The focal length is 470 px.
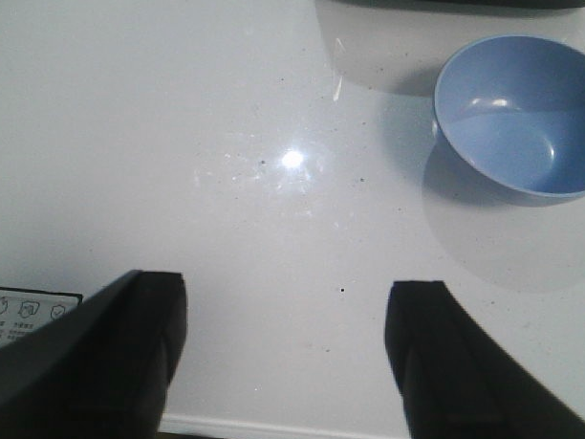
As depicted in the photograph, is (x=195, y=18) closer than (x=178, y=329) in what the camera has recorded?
No

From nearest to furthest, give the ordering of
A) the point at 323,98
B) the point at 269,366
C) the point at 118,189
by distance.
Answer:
the point at 269,366, the point at 118,189, the point at 323,98

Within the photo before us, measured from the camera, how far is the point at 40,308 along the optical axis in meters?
0.314

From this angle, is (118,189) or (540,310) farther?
(118,189)

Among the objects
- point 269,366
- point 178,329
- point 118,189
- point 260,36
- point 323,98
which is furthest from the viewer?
point 260,36

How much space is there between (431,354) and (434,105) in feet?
0.852

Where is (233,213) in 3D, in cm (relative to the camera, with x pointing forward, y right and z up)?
(34.2, -4.3, 0.4)

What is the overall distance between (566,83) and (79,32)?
0.407m

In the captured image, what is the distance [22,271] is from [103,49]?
20.3cm

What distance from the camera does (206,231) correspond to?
33.7cm

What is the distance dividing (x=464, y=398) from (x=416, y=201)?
0.925 feet

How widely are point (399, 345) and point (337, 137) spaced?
11.23 inches

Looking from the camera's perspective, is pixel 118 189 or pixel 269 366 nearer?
pixel 269 366

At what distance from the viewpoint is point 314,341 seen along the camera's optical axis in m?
0.306

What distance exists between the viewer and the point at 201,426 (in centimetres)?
28.6

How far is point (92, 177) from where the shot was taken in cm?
35.5

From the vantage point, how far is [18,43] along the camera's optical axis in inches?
16.13

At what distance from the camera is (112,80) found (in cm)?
39.3

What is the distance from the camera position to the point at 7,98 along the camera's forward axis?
15.16 inches

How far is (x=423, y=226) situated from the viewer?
339mm

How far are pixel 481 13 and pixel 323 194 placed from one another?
0.239 metres

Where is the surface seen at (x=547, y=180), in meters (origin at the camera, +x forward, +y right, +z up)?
(0.350, 0.189, 0.029)

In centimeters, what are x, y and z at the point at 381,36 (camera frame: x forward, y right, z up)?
(41.4, 8.0, 16.3)
